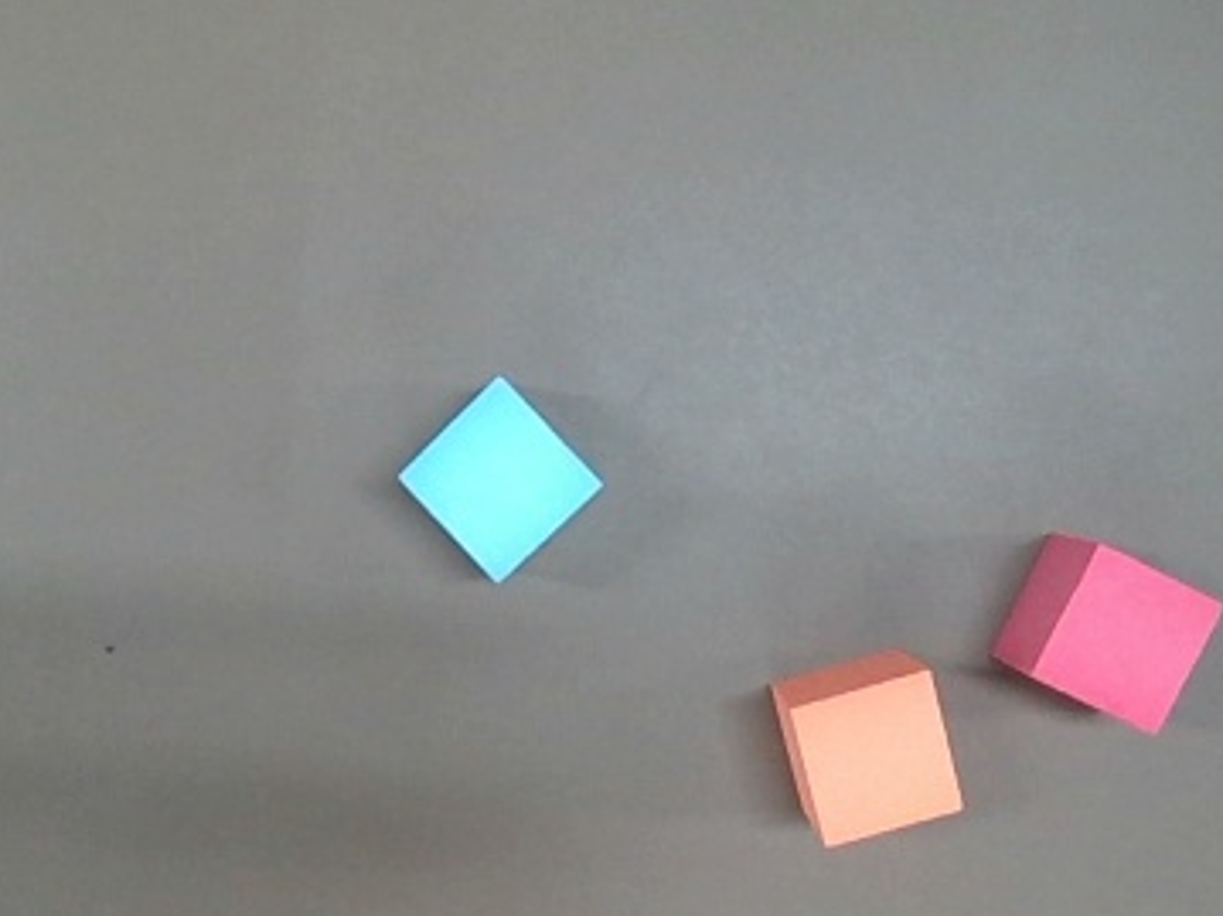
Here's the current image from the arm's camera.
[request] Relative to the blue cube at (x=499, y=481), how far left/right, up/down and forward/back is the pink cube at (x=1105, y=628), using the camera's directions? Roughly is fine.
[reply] 249 millimeters right, 59 millimeters down, 11 millimeters forward
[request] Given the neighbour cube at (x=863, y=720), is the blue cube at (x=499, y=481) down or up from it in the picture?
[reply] up
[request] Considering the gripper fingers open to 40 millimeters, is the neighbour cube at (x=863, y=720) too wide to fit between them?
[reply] yes
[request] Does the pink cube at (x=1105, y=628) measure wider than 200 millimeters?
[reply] no
